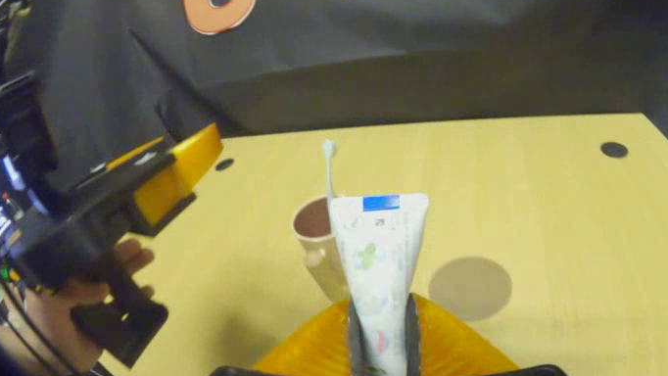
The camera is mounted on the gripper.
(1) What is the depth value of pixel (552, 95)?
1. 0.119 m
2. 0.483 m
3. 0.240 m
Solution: 2. 0.483 m
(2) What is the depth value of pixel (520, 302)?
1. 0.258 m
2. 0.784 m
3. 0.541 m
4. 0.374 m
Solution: 1. 0.258 m
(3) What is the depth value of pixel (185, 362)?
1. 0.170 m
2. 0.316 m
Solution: 2. 0.316 m
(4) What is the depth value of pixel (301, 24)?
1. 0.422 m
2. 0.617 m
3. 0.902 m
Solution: 2. 0.617 m
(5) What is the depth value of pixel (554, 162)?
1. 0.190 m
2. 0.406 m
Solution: 2. 0.406 m
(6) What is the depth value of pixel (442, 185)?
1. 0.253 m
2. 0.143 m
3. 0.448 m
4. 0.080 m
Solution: 3. 0.448 m
